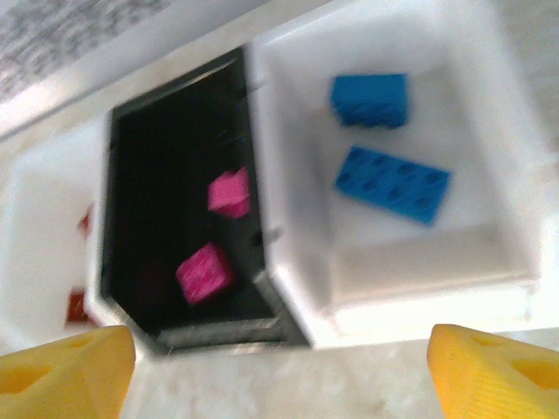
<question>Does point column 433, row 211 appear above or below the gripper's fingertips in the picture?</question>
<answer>Above</answer>
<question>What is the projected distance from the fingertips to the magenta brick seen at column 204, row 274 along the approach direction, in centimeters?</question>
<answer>13.6 centimeters</answer>
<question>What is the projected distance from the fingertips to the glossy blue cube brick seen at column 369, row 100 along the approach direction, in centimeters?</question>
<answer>15.3 centimeters</answer>
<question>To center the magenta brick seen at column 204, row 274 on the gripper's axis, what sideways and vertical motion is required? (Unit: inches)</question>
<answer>2.1 inches left and 3.0 inches down</answer>
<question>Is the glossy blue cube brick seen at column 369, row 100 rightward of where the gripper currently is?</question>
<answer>Yes</answer>
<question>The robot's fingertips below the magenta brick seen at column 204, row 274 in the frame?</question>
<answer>Yes</answer>
